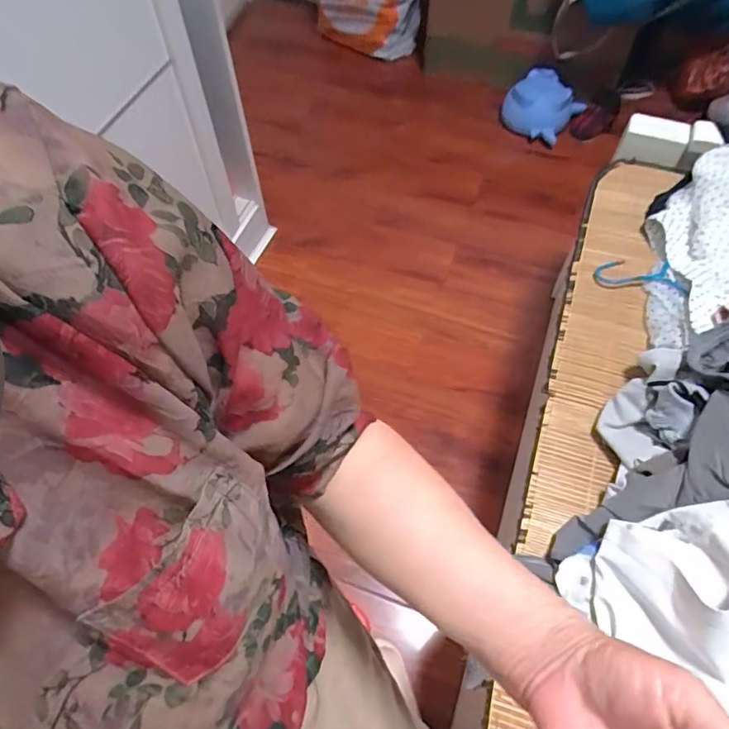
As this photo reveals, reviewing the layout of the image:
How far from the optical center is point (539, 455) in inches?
28.18

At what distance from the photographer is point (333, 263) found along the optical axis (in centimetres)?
134.7

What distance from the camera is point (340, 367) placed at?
358mm

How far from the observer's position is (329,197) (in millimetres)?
1537

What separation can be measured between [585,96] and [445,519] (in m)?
1.774

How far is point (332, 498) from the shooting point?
0.375 metres

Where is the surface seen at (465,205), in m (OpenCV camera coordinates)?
(0.277, -0.436, 1.487)

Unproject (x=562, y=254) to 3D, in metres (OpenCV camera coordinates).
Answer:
(0.534, -0.295, 1.463)

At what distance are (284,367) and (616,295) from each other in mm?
692

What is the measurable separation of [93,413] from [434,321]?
1164 mm

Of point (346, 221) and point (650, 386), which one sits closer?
point (650, 386)

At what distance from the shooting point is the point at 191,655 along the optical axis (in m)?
0.253

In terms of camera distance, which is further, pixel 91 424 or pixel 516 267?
pixel 516 267

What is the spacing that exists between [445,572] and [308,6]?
245.5 cm

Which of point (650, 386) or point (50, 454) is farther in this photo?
point (650, 386)

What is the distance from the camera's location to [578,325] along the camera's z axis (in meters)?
0.812

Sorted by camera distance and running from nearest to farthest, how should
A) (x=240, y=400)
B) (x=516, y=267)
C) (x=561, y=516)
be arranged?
1. (x=240, y=400)
2. (x=561, y=516)
3. (x=516, y=267)

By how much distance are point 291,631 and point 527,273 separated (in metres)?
1.132

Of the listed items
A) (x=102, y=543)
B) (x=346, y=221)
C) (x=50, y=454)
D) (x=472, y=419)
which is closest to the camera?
(x=50, y=454)

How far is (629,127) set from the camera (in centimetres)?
94.4

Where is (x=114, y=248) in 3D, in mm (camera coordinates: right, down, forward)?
(-91, -42, 196)

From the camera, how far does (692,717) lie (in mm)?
230

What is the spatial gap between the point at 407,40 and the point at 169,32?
1.239 m
